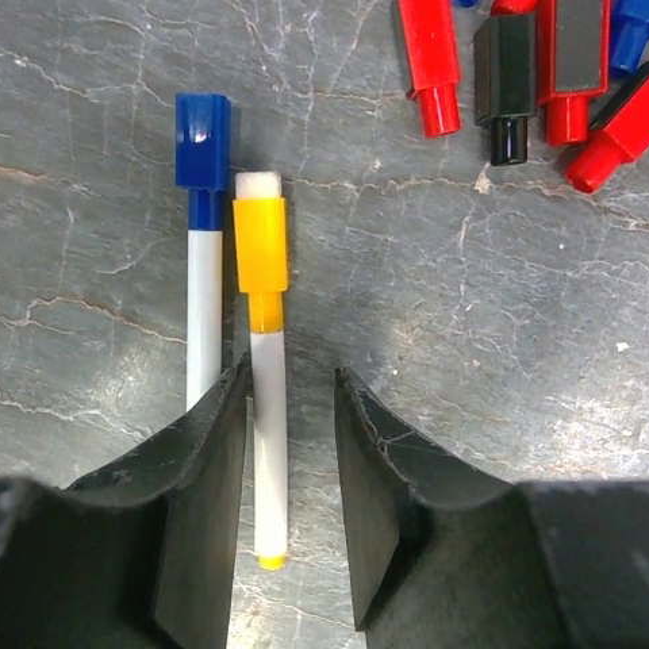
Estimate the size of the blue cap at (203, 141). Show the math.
Physical size ~ 3.2 cm
Endpoints: (203, 93), (203, 229)
Size in the image = 229 - 93 = 136 px
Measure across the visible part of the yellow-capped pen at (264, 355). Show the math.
Physical size ~ 11.3 cm
Endpoints: (258, 173), (272, 568)
Size in the image = sqrt((272 - 258)**2 + (568 - 173)**2) = 395 px
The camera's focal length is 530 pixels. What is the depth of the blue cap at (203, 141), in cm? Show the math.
Depth = focal length * physical size / size in the image = 530 * 3.2 / 136 = 12.5 cm
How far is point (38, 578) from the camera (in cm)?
3.3
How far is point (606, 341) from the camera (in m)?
0.147
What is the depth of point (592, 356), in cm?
14.8
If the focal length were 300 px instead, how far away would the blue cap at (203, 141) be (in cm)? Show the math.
Depth = focal length * physical size / size in the image = 300 * 3.2 / 136 = 7.1 cm
